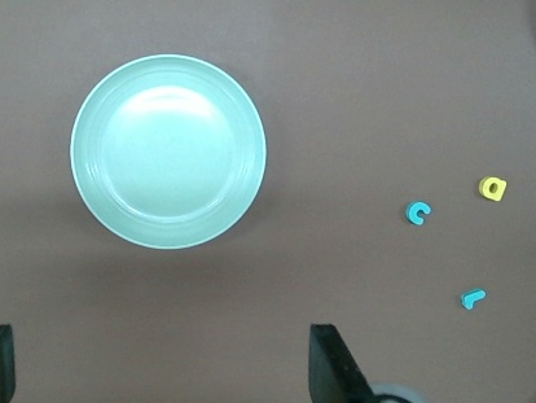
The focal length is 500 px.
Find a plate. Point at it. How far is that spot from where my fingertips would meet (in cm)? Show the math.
Where the fingertips would meet: at (162, 335), depth ≈ 16.4 cm
Plate: at (168, 136), depth ≈ 52.5 cm
Ahead = object depth − fingertip depth = 52.5 − 16.4 = 36.1 cm
Right of the fingertips ≈ -1.6 cm
Down from the fingertips ≈ -7.1 cm
Total distance = √(ahead² + right² + down²) = √(36.1² + (-1.6)² + (-7.1)²) = 36.8 cm
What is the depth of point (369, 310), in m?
0.557
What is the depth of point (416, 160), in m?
0.550
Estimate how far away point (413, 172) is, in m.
0.551
